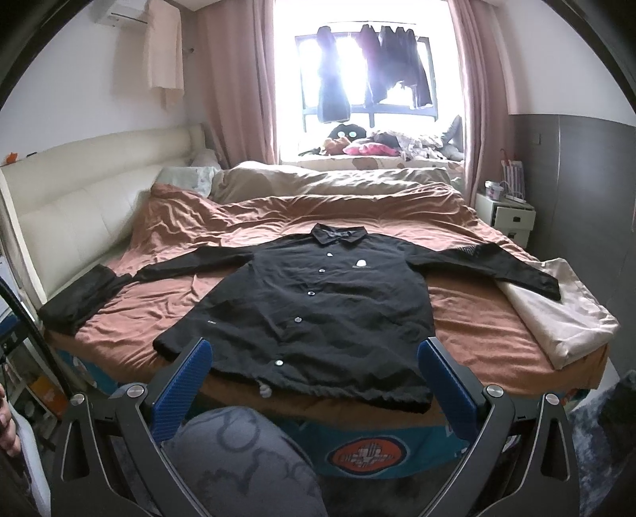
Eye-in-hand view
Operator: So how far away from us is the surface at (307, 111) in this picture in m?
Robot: 2.32 metres
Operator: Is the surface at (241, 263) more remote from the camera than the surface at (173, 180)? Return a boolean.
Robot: false
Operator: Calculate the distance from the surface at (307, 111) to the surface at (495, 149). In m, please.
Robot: 1.94 metres
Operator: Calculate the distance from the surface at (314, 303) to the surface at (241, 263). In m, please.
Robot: 0.31 metres
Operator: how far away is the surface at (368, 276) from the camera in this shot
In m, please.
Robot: 0.56 metres
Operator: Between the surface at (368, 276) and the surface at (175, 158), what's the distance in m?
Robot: 1.68 metres
